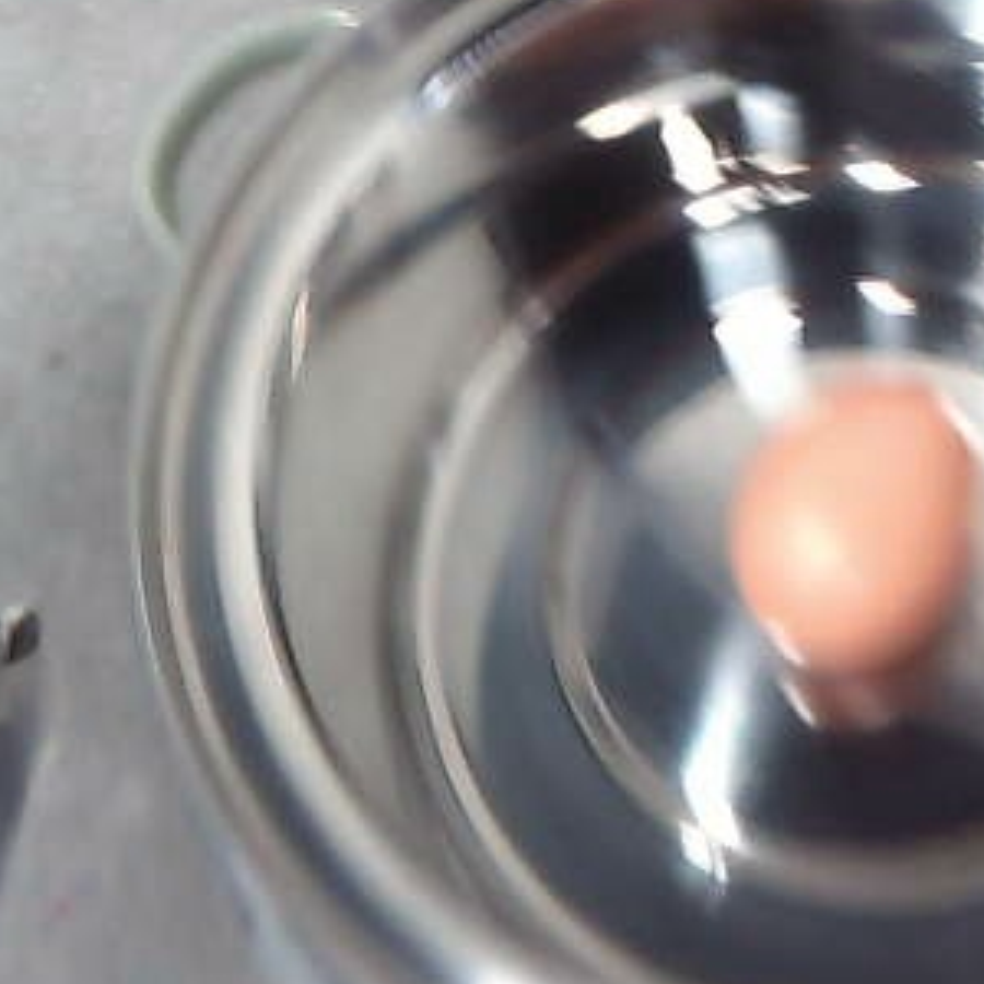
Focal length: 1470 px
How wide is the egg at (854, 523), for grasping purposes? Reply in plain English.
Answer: The egg at (854, 523) has a width of 0.04 m.
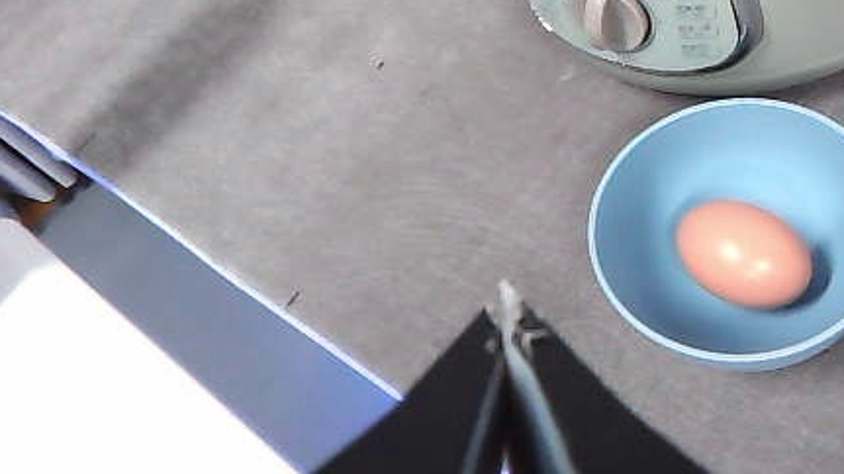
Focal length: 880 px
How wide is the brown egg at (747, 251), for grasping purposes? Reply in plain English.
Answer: The brown egg at (747, 251) has a width of 0.06 m.
